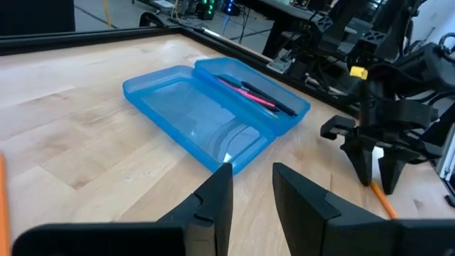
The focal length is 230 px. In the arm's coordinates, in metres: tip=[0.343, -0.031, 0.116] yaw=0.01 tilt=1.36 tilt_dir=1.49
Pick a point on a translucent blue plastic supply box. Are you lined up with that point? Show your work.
Translucent blue plastic supply box: at (192, 116)
Where the gripper would land if it went straight down: below the image
Offset right in the image ≈ -0.026 m
Offset up in the image ≈ 0.223 m
Image right, in the arm's axes = (cos(yaw), sin(yaw)) = (cos(0.01), sin(0.01)) = (1.000, 0.010)
Image up, in the arm's axes = (-sin(yaw), cos(yaw)) = (-0.010, 1.000)
Move = offset right × image right + offset up × image up = -0.026 × (1.000, 0.010) + 0.223 × (-0.010, 1.000) = (-0.028, 0.223) m
New position = tip + move = (0.343, -0.031) + (-0.028, 0.223) = (0.315, 0.192) m
Distance to move = √((-0.028)² + 0.223²) = 0.225 m
Lined up (within 0.02 m)? 0.225 ≥ 0.02, so no
